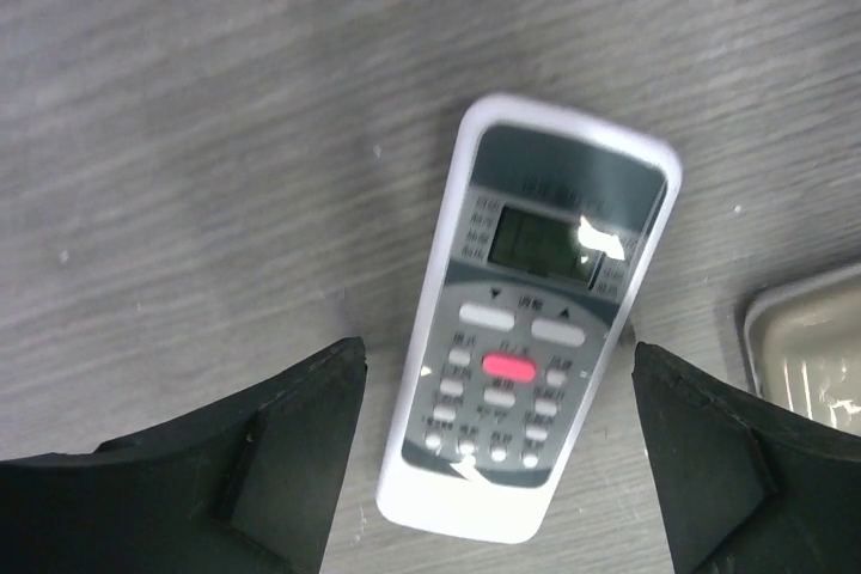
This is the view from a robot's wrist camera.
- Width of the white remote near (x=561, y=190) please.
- about 5.2 cm
